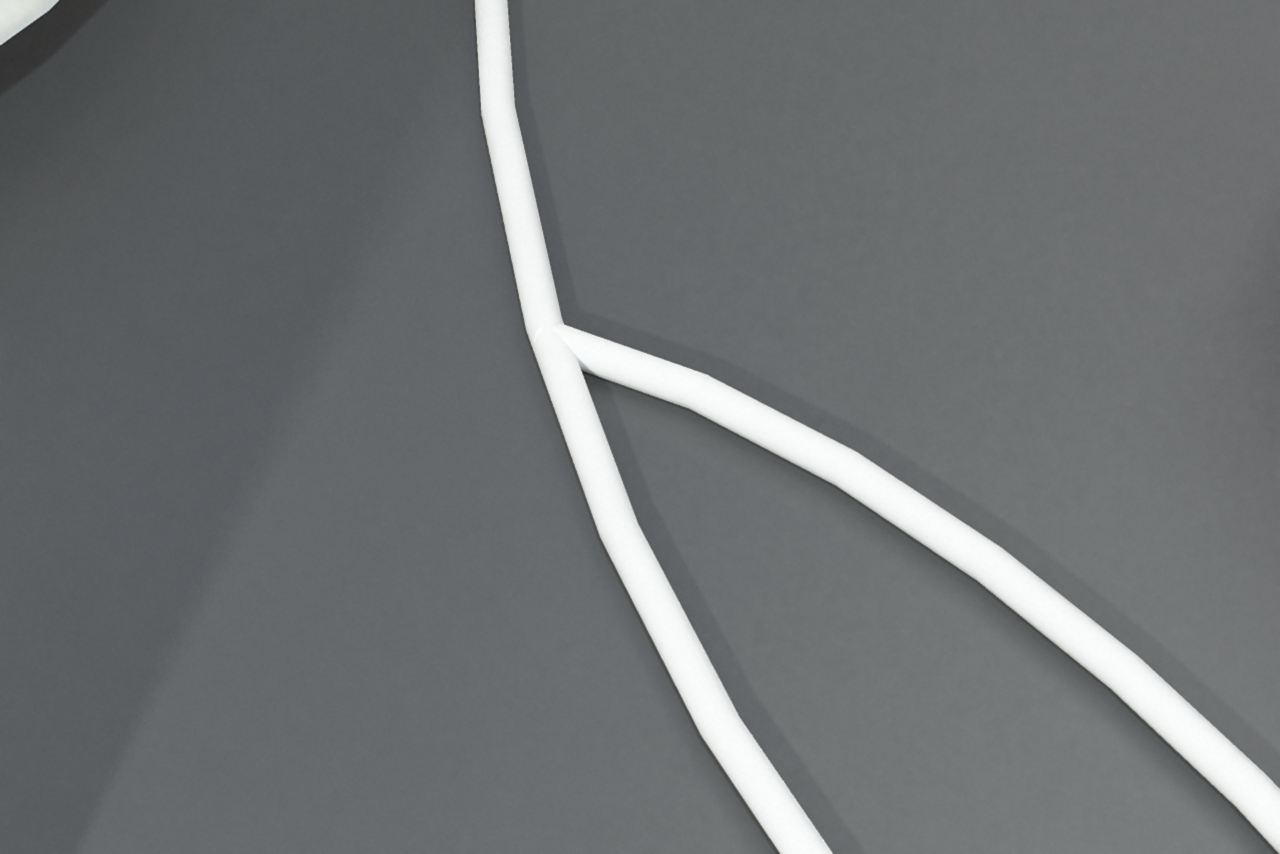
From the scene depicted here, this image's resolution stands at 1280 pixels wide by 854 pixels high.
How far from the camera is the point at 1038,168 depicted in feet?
1.646

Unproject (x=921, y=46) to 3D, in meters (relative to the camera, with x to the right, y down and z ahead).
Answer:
(0.044, -0.059, 0.526)

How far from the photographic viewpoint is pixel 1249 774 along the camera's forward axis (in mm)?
403

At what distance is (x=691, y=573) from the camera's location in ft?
1.445

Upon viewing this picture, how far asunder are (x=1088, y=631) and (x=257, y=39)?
18.4 cm

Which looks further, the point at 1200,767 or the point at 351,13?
the point at 351,13

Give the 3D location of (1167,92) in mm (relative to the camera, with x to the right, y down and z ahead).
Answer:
(80, -51, 514)

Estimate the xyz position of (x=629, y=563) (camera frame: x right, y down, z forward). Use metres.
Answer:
(-0.001, 0.018, 0.435)

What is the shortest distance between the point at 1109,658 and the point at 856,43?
0.466 ft

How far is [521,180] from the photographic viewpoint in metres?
0.496

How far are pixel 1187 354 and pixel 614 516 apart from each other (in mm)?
87

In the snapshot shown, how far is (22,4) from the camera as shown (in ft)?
1.665

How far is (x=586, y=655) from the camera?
0.430m

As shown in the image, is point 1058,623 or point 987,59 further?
point 987,59

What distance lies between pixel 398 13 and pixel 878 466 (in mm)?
135

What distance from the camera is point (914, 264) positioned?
48.6 centimetres

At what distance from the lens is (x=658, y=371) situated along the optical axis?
1.519ft

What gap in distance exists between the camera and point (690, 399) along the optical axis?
461mm

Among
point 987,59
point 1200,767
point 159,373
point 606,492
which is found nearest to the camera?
point 1200,767

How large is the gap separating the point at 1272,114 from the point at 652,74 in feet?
0.312

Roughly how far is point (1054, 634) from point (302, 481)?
4.12 inches

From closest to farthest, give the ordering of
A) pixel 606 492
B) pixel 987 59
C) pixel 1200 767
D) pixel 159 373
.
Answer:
pixel 1200 767
pixel 606 492
pixel 159 373
pixel 987 59
